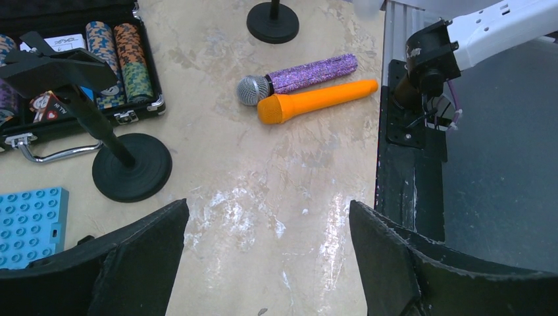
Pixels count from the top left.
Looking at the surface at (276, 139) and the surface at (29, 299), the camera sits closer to the surface at (29, 299).
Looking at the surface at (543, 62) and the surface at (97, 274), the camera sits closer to the surface at (97, 274).
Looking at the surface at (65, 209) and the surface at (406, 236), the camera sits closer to the surface at (406, 236).
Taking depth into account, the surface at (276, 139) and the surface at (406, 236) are 39.4 centimetres apart.
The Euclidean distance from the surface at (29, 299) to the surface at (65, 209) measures 42.0 centimetres.
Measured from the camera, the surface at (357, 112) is 52.7 centimetres away.
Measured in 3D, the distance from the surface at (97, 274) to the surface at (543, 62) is 90.0 centimetres.
